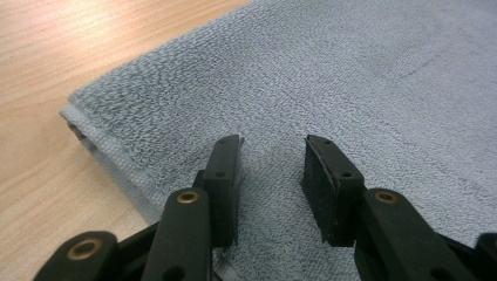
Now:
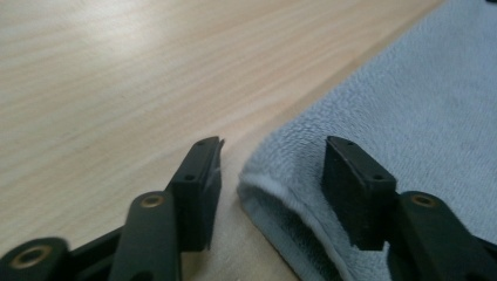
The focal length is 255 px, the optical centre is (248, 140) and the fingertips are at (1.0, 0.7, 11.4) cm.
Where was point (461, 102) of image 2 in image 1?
[332, 44]
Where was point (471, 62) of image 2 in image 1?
[353, 10]
